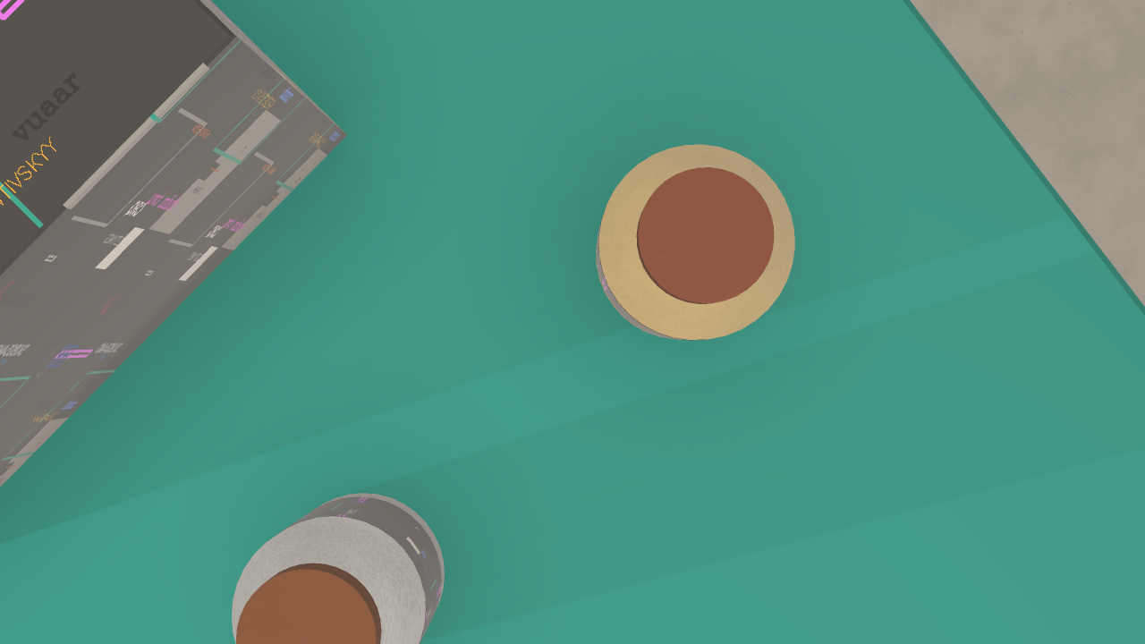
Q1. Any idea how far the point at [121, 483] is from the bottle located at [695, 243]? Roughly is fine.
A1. Approx. 8 inches.

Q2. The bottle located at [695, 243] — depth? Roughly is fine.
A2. Approx. 19 inches.

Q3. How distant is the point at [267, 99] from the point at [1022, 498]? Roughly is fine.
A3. Approx. 10 inches.

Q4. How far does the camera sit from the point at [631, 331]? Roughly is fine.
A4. Approx. 24 inches.

